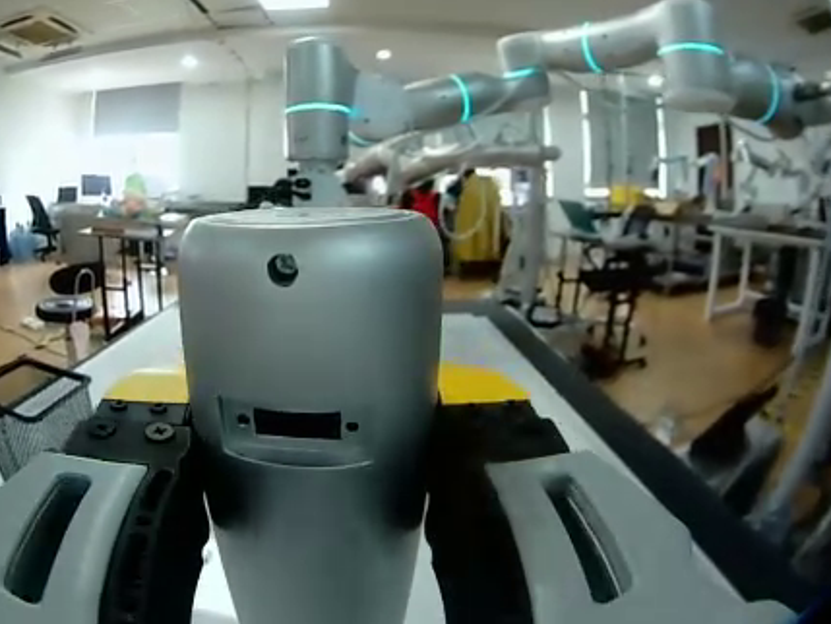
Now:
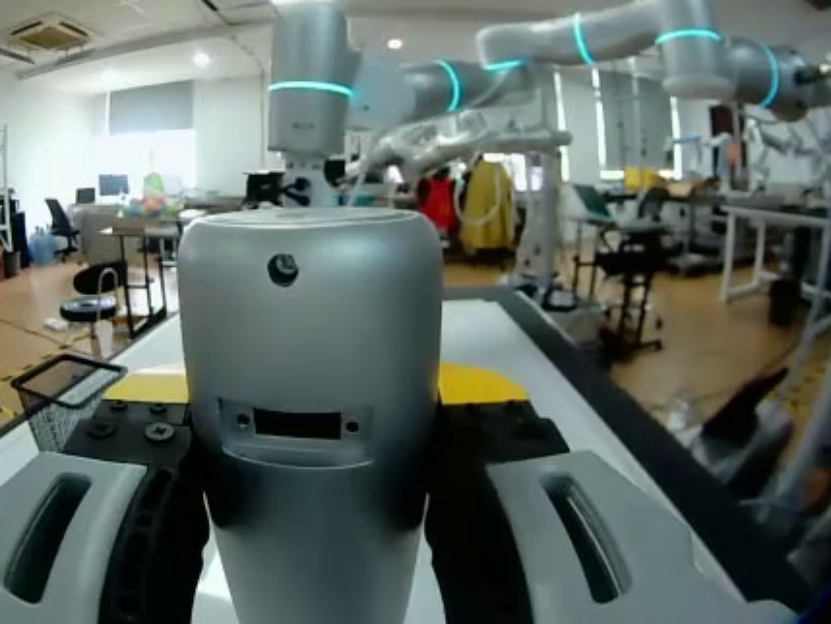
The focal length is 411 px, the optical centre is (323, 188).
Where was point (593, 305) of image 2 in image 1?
[577, 321]
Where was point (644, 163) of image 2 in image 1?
[629, 182]
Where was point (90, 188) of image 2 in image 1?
[72, 188]
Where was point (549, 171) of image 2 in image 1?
[535, 186]
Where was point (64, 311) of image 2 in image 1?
[40, 310]
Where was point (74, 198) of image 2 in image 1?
[56, 197]
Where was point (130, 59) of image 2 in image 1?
[118, 58]
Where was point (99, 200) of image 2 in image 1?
[81, 200]
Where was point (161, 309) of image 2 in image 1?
[138, 312]
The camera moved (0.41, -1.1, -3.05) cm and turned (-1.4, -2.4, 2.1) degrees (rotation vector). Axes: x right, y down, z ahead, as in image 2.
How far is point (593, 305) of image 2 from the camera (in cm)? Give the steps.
Match in image 1: (577, 321)
Lens distortion: too large to triangulate
Estimated depth ≈ 178.4 cm
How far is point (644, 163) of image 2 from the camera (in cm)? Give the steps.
Match in image 1: (629, 182)
Lens distortion: too large to triangulate
Estimated depth ≈ 365.6 cm
